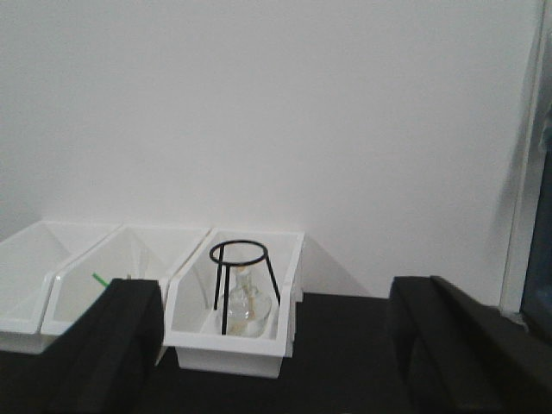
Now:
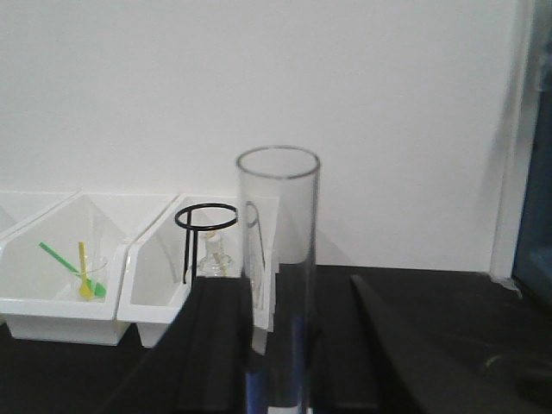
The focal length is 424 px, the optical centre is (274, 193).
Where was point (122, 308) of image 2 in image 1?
[166, 334]
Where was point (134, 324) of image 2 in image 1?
[173, 348]
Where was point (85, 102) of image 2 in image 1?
[132, 146]
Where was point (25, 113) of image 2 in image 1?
[80, 155]
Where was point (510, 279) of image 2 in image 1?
[518, 314]
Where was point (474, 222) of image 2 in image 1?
[485, 260]
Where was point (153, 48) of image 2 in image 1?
[193, 101]
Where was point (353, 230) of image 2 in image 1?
[370, 265]
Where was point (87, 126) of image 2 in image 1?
[133, 167]
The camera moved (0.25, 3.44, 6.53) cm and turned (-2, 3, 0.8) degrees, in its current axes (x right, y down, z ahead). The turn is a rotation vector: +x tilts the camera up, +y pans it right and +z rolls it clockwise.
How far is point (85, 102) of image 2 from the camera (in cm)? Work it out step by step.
Same point in image 1: (132, 146)
Lens distortion: small
Corrected for the turn = (132, 146) rotated by (2, -3, -0.8) degrees = (105, 132)
Disparity in y = 132 - 102 = 30 px
Pixels from centre = 132 - 193 = -61 px
Depth = (focal length * move down - pixels from centre * move ahead) / disparity = (424 * 3.44 - (-61) * 6.53) / 30 = (1458.56 - (-398.33)) / 30 = 1856.89 / 30 = 61.9 cm
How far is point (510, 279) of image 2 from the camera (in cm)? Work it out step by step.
Same point in image 1: (518, 314)
Lens distortion: small
Corrected for the turn = (518, 314) rotated by (2, -3, -0.8) degrees = (489, 292)
Disparity in x = 489 - 510 = -21 px
Pixels from centre = 489 - 274 = 215 px
Depth = (focal length * move right - pixels from centre * move ahead) / disparity = (424 * 0.25 - 215 * 6.53) / (-21) = (106 - 1403.95) / (-21) = -1297.95 / (-21) = 61.8 cm
